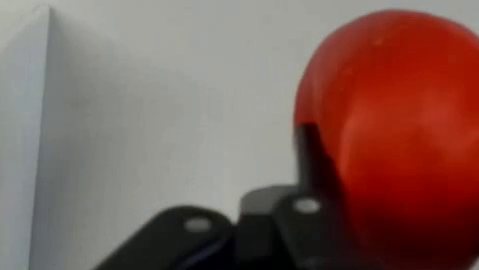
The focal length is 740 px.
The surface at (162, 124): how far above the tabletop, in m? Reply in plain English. It's 0.000 meters up.
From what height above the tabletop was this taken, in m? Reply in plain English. It's 0.246 meters up.
